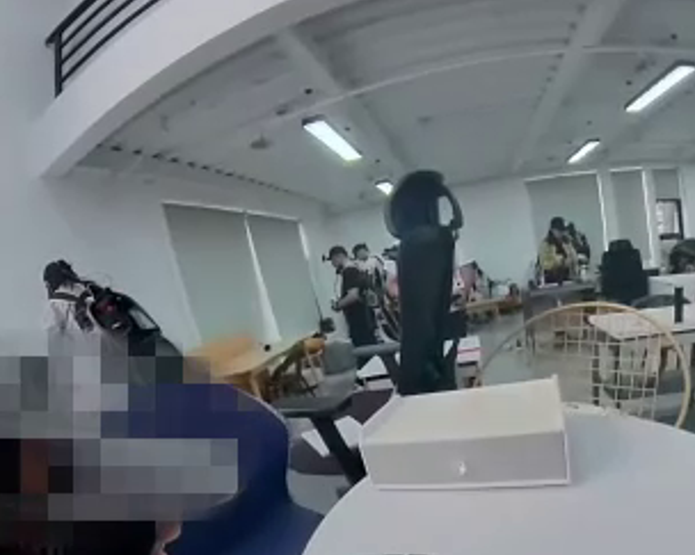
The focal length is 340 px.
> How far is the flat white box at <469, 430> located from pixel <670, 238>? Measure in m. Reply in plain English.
Going straight from the flat white box at <469, 430> to pixel <670, 238> covers 6.89 metres.
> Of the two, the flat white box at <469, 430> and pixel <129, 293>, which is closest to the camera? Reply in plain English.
Of the flat white box at <469, 430> and pixel <129, 293>, the one in front from the camera's view is the flat white box at <469, 430>.
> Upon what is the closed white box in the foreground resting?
On a white table
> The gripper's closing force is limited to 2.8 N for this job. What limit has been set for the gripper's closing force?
The gripper's closing force is limited to 2.8 N.
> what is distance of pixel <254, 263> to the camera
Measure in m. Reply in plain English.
From the lens, pixel <254, 263> is about 4.89 metres away.
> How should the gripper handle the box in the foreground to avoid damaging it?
Grip opposite sides gently, without crushing it
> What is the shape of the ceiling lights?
The ceiling lights are long and rectangular.
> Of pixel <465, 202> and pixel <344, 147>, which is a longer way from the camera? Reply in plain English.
From the camera's viewpoint, the farther of pixel <465, 202> and pixel <344, 147> is pixel <465, 202>.
